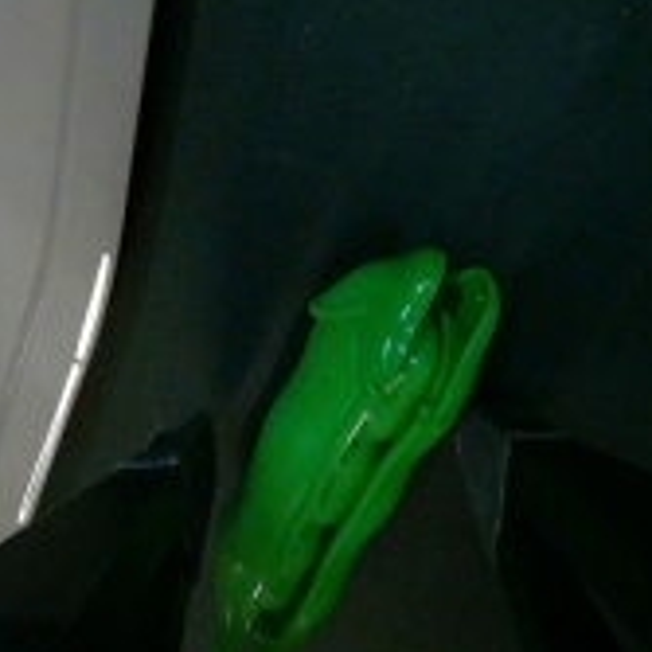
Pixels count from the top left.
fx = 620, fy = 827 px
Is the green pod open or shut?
Split open along one side

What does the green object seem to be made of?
It seems to be made of shiny plastic.

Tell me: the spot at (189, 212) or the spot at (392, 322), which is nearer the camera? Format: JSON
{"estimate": "spot at (392, 322)"}

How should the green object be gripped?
Gently, across its narrow width

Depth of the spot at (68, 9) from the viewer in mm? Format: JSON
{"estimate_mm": 128}

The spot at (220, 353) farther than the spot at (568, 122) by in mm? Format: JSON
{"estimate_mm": 25}

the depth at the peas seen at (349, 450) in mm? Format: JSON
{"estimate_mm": 129}

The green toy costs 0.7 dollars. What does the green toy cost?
The green toy costs 0.7 dollars.

